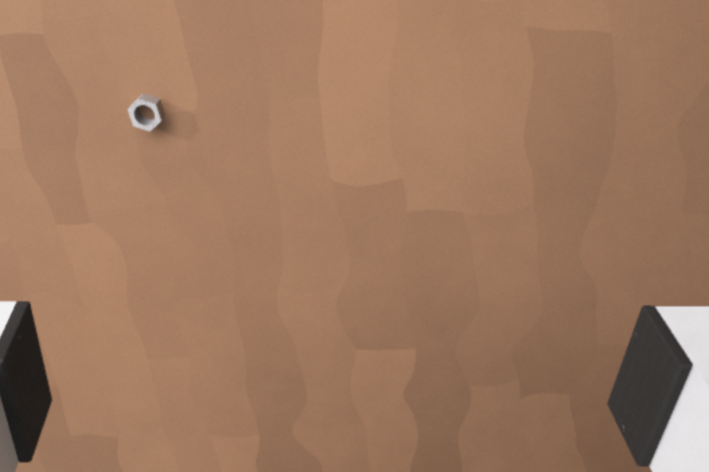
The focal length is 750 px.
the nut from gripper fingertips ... 131 millimeters
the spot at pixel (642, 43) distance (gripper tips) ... 137 millimeters
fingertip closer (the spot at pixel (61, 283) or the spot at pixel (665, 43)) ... the spot at pixel (665, 43)
